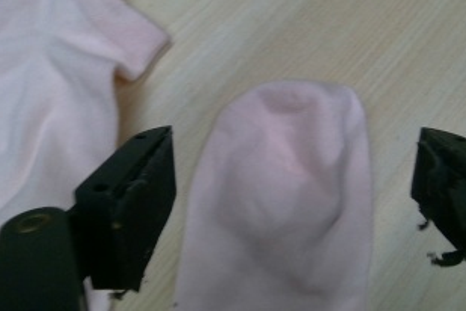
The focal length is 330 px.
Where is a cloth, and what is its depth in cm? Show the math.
Position in the image: (278, 242)
Endpoints: (190, 196), (370, 196)
Apparent size = 370 - 190 = 180 px
Physical size ≈ 7.5 cm
Distance = focal length · physical size / apparent size = 330 · 7.5 / 180 = 13.8 cm
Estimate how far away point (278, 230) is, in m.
0.136
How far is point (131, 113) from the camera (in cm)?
14.5
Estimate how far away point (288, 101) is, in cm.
14.8
